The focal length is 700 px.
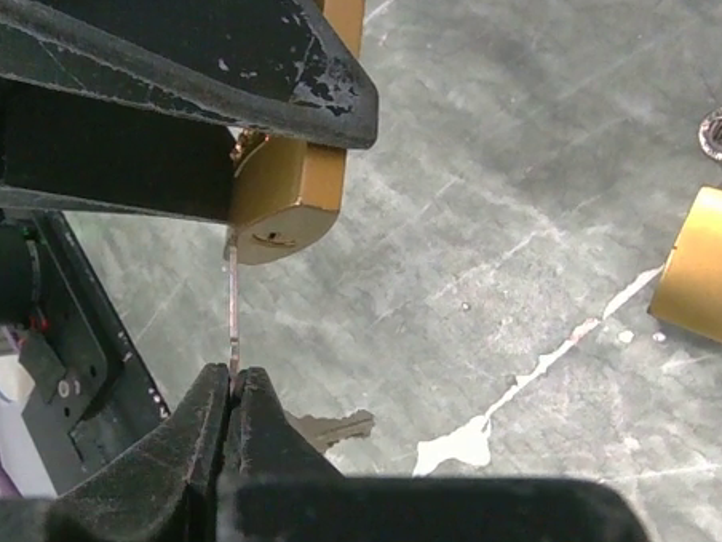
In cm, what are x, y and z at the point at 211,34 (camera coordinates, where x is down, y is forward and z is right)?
(-4.0, 11.7, -2.6)

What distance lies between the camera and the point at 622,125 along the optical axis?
215 mm

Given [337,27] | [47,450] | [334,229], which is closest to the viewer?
[337,27]

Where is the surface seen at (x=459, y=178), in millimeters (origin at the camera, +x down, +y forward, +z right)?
(-31, 245, 32)

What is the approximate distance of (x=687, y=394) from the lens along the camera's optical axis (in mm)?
206

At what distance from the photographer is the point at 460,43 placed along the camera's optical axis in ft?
0.800

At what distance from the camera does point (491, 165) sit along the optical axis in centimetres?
23.8

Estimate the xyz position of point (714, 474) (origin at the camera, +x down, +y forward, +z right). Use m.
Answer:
(0.056, 0.202, 0.096)

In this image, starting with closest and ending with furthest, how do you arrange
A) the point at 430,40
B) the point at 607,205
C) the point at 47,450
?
1. the point at 607,205
2. the point at 430,40
3. the point at 47,450

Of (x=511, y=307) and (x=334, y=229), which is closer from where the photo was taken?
(x=511, y=307)

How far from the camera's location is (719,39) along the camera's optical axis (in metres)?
0.200

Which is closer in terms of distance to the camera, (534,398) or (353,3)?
(353,3)

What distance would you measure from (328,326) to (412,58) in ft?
0.350

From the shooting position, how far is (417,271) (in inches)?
10.08

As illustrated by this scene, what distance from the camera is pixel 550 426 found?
0.749 ft

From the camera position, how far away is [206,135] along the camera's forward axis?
0.572ft

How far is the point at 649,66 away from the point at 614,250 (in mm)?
53

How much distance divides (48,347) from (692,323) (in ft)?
1.108

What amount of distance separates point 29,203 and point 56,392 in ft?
0.853

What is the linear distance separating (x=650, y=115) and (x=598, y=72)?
0.82 inches

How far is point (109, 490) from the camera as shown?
0.078 m

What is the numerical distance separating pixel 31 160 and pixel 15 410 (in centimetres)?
34.4

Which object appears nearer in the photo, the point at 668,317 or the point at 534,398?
the point at 668,317
